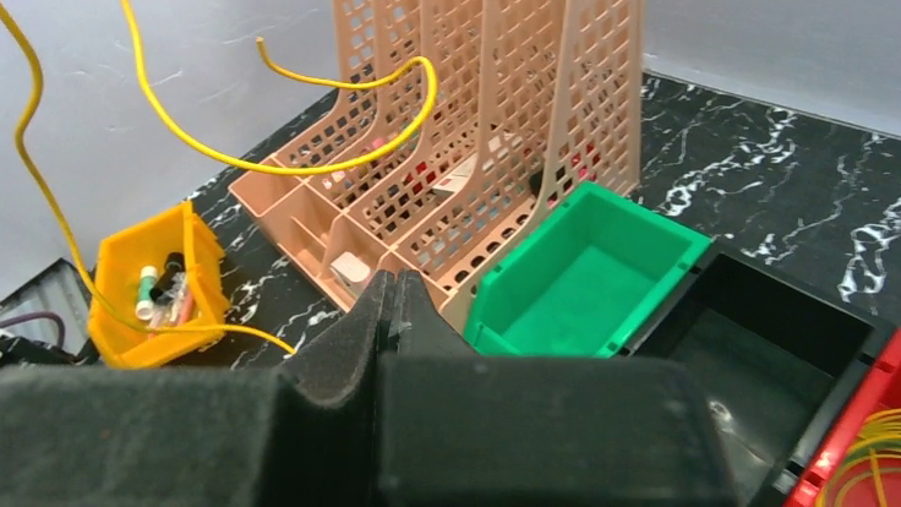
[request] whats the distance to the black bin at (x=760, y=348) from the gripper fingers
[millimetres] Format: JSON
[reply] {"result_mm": 399}
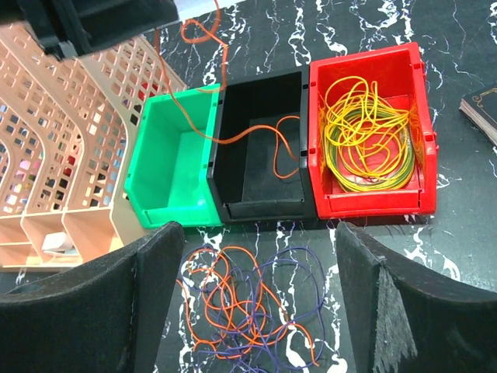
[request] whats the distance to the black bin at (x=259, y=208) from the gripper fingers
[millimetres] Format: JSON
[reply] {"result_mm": 243}
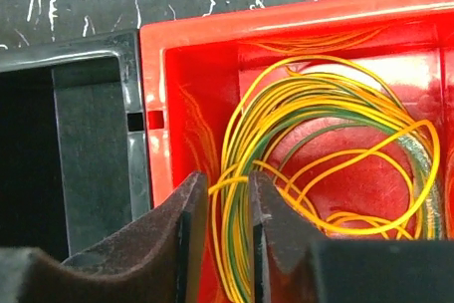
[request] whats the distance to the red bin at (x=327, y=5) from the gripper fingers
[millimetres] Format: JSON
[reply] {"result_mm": 67}
